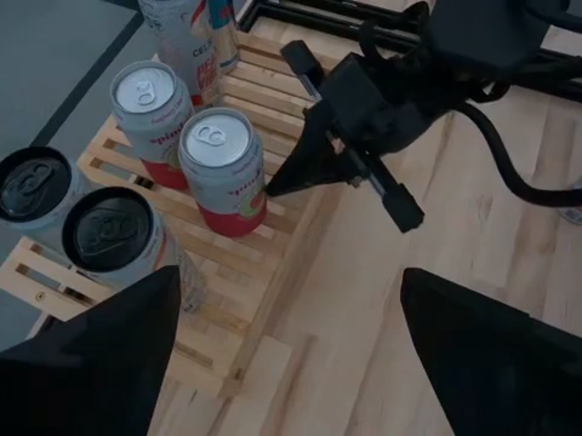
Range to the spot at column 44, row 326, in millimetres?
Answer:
About 493 millimetres
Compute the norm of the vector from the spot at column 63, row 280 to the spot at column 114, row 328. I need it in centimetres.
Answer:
About 34.8 centimetres
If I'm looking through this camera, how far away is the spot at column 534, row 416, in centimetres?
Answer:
About 6.6 centimetres
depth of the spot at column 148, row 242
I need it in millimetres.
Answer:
About 219 millimetres
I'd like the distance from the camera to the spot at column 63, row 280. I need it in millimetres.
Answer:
About 358 millimetres
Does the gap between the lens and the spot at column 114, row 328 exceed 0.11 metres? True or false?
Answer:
False
